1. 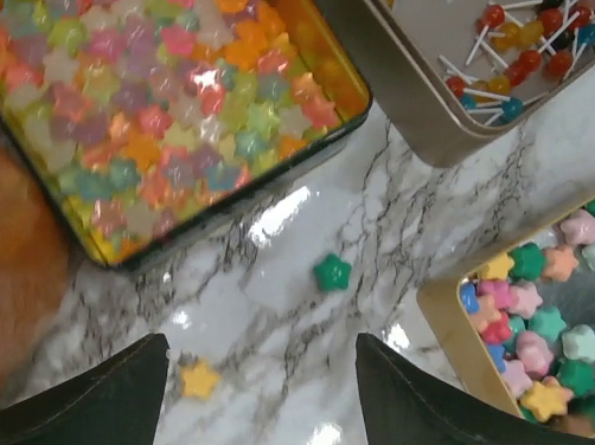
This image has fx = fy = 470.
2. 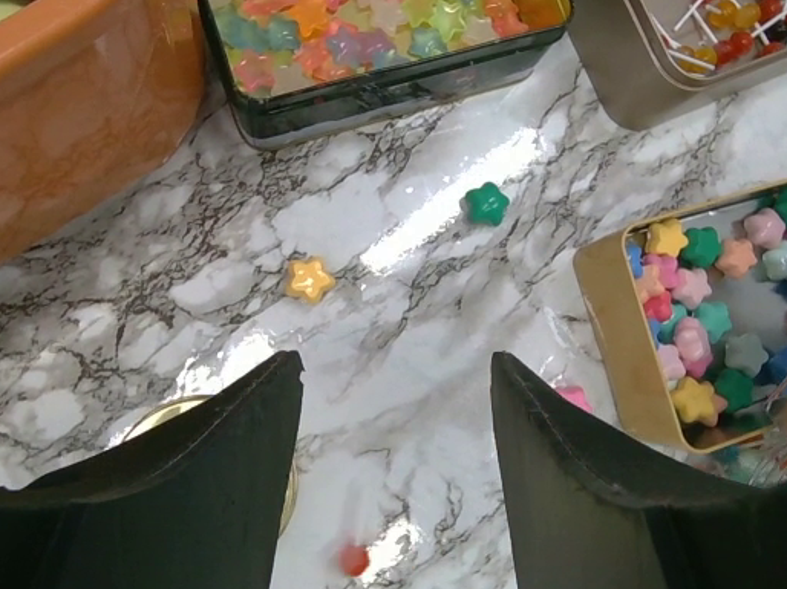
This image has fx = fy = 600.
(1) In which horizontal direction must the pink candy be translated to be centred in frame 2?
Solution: Left
